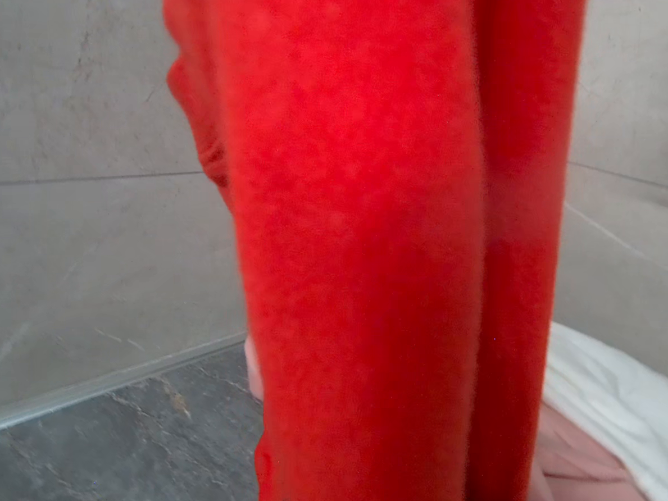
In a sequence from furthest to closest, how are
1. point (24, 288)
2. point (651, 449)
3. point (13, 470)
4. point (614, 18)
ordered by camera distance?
point (24, 288)
point (614, 18)
point (13, 470)
point (651, 449)

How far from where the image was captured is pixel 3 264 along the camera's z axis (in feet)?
1.268

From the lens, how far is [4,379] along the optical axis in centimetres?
42.5

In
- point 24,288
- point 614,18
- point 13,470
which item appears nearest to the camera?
point 13,470

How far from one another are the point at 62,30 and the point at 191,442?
0.353 meters

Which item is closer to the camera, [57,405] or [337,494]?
[337,494]

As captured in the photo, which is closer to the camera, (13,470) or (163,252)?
(13,470)

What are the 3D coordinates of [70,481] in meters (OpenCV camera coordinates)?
(-0.200, 0.165, 0.316)

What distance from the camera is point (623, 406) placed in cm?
25.1

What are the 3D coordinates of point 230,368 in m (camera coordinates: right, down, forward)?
(-0.110, 0.119, 0.426)

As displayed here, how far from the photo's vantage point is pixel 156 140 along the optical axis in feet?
1.344

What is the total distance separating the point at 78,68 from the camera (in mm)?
356

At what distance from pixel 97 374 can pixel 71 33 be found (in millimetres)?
341

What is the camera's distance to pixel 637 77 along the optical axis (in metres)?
0.346

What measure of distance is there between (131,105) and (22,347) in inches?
10.17

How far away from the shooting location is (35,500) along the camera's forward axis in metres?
0.304

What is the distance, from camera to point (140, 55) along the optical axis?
37.4cm

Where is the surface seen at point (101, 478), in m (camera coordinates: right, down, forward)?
(-0.178, 0.166, 0.319)

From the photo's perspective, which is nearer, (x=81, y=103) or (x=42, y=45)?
(x=42, y=45)

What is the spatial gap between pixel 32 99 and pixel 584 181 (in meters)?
0.554

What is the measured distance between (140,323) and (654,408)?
0.532m

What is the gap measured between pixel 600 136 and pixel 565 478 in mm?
337

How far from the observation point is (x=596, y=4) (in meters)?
0.363
